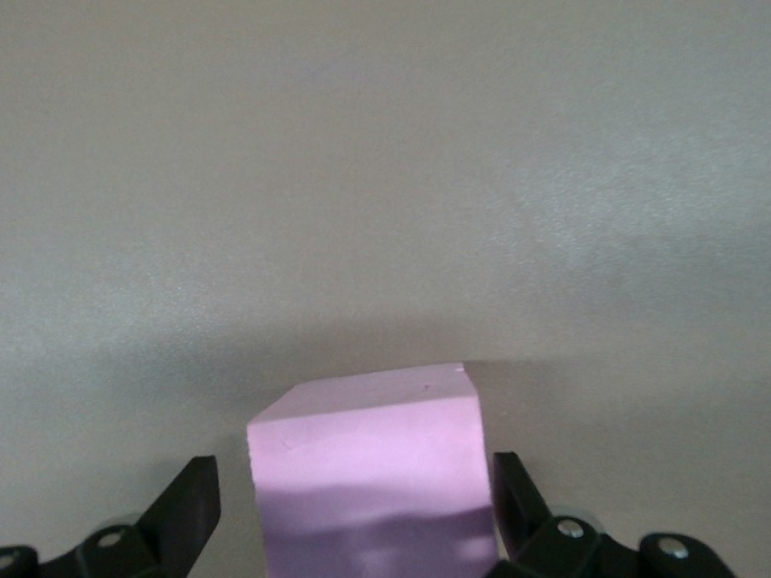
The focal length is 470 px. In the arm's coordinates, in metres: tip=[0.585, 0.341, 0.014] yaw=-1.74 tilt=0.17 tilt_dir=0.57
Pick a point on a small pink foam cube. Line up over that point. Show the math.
Small pink foam cube: pixel (370, 463)
Where the gripper would land: (357, 460)
Gap right in the image ≈ 0.012 m
Gap up in the image ≈ 0.017 m
Image right, in the arm's axes = (cos(yaw), sin(yaw)) = (cos(-1.74), sin(-1.74)) = (-0.168, -0.986)
Image up, in the arm's axes = (-sin(yaw), cos(yaw)) = (0.986, -0.168)
Move = gap right × image right + gap up × image up = 0.012 × (-0.168, -0.986) + 0.017 × (0.986, -0.168) = (0.015, -0.015) m
Target = tip + move = (0.585, 0.341) + (0.015, -0.015) = (0.600, 0.326) m
Distance to move = √(0.015² + (-0.015)²) = 0.021 m
Lined up already (within 0.02 m)? 0.021 ≥ 0.02, so no
